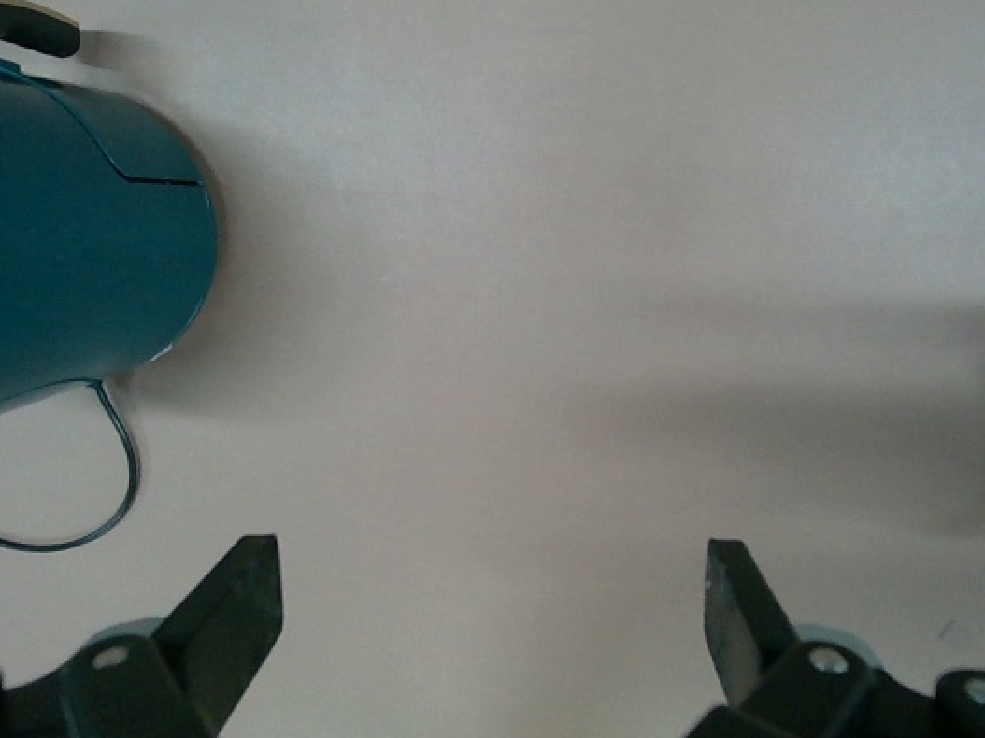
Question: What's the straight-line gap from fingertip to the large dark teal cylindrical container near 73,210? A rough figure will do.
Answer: Close to 38 centimeters.

